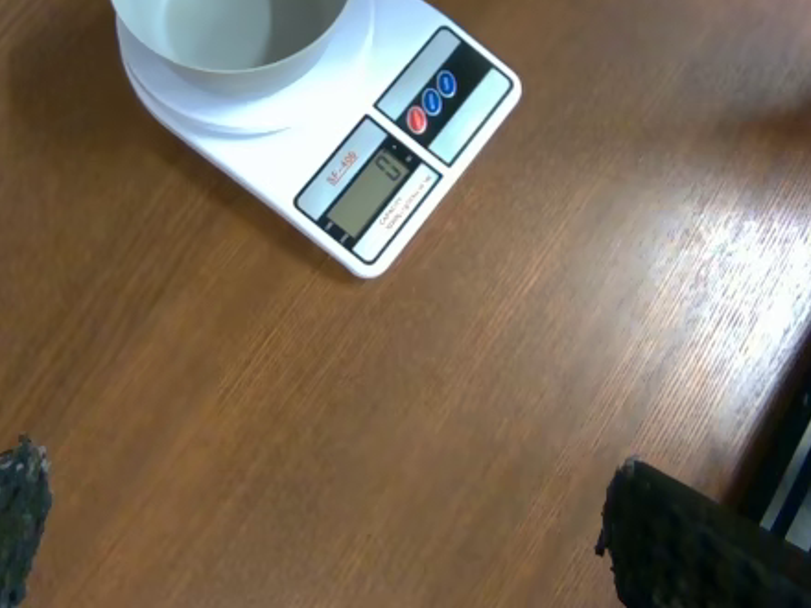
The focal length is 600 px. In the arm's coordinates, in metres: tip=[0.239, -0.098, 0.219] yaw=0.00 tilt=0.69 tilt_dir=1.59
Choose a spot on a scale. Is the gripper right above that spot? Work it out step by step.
Scale: at (349, 148)
Where the gripper would land: (339, 439)
Error right in the image ≈ 0.004 m
Error up in the image ≈ 0.157 m
Image right, in the arm's axes = (cos(yaw), sin(yaw)) = (cos(0.00), sin(0.00)) = (1.000, 0.000)
Image up, in the arm's axes = (-sin(yaw), cos(yaw)) = (0.000, 1.000)
Move = error right × image right + error up × image up = 0.004 × (1.000, 0.000) + 0.157 × (0.000, 1.000) = (0.004, 0.157) m
New position = tip + move = (0.239, -0.098) + (0.004, 0.157) = (0.243, 0.059) m
Length of the move = √(0.004² + 0.157²) = 0.157 m
Lined up (within 0.02 m)? 0.157 ≥ 0.02, so no
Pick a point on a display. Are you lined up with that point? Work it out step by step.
Display: at (382, 177)
Where the gripper would land: (339, 439)
Error right in the image ≈ 0.022 m
Error up in the image ≈ 0.141 m
Image right, in the arm's axes = (cos(yaw), sin(yaw)) = (cos(0.00), sin(0.00)) = (1.000, 0.000)
Image up, in the arm's axes = (-sin(yaw), cos(yaw)) = (0.000, 1.000)
Move = error right × image right + error up × image up = 0.022 × (1.000, 0.000) + 0.141 × (0.000, 1.000) = (0.022, 0.141) m
New position = tip + move = (0.239, -0.098) + (0.022, 0.141) = (0.261, 0.043) m
Length of the move = √(0.022² + 0.141²) = 0.143 m
Lined up (within 0.02 m)? 0.143 ≥ 0.02, so no
